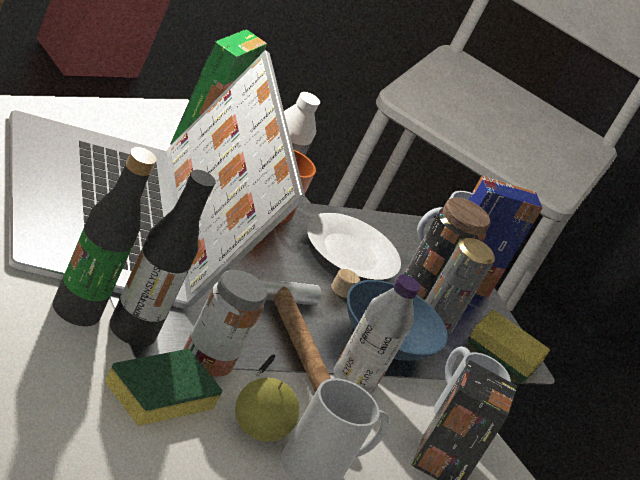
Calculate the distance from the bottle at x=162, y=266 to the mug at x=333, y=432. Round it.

about 0.3 m

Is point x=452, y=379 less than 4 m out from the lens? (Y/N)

Y

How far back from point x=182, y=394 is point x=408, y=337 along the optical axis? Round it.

about 0.3 m

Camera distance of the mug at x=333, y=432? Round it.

about 1.8 m

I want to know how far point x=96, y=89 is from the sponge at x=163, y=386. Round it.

about 1.9 m

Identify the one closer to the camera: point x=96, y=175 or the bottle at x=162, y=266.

the bottle at x=162, y=266

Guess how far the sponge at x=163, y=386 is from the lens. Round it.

about 1.8 m

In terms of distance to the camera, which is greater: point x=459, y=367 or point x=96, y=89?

point x=96, y=89

